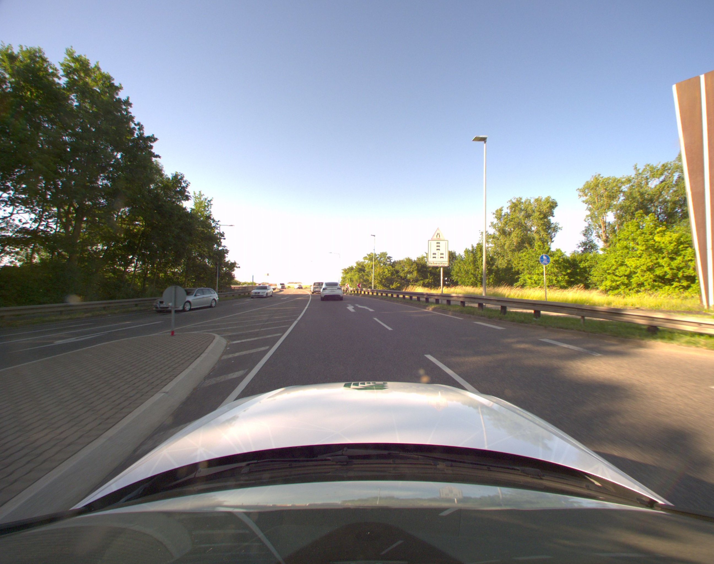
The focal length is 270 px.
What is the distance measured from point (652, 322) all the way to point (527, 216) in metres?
64.6

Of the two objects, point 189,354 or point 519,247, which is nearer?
point 189,354

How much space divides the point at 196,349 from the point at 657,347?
9606mm

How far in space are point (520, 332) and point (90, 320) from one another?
18.1 meters

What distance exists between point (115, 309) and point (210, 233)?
38.6ft

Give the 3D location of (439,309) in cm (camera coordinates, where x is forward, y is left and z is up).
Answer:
(1290, -375, -139)

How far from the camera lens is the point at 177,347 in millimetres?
5868

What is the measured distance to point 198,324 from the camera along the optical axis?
10260mm

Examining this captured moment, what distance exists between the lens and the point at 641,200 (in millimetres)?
53485

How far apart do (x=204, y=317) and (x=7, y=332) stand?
595cm

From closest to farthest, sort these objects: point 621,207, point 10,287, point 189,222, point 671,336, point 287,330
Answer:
point 671,336 → point 287,330 → point 10,287 → point 189,222 → point 621,207

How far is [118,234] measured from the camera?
18.4m

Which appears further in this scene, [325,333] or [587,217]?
[587,217]

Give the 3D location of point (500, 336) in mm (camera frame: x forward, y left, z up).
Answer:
(6997, -3639, -1451)

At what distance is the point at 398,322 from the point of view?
9.97 m

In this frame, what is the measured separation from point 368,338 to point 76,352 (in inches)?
251

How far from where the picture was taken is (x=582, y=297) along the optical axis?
577 inches

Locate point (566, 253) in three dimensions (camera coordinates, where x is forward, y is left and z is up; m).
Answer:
(47.07, -35.99, 4.65)

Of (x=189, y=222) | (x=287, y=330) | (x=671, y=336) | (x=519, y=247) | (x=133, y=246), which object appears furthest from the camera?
(x=519, y=247)

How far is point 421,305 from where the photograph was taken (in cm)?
1555

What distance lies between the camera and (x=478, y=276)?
180 feet

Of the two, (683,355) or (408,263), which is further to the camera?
(408,263)

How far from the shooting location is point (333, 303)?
20.6 meters
